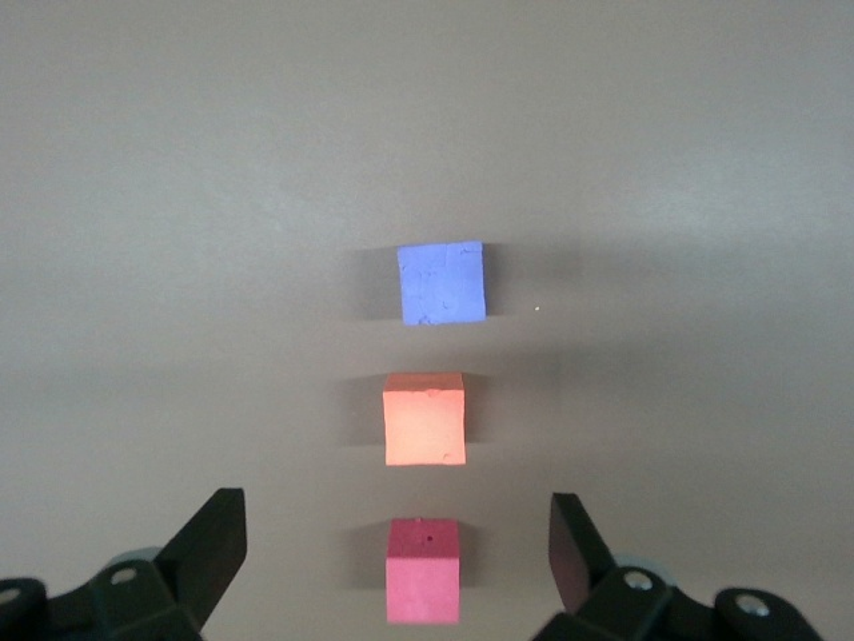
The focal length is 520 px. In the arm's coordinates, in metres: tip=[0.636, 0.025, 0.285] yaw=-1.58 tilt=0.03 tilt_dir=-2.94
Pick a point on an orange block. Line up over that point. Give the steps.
Orange block: pixel (424, 403)
Where the gripper would land: (417, 358)
Offset right in the picture ≈ 0.006 m
Offset up in the picture ≈ -0.025 m
Picture right, in the arm's axes = (cos(yaw), sin(yaw)) = (cos(-1.58), sin(-1.58)) = (-0.009, -1.000)
Picture up, in the arm's axes = (-sin(yaw), cos(yaw)) = (1.000, -0.009)
Move = offset right · picture right + offset up · picture up = 0.006 · (-0.009, -1.000) + (-0.025) · (1.000, -0.009) = (-0.025, -0.006) m
Goal = tip + move = (0.636, 0.025) + (-0.025, -0.006) = (0.611, 0.019) m
Distance to move = √((-0.025)² + (-0.006)²) = 0.026 m
Lined up already (within 0.02 m)? 0.026 ≥ 0.02, so no
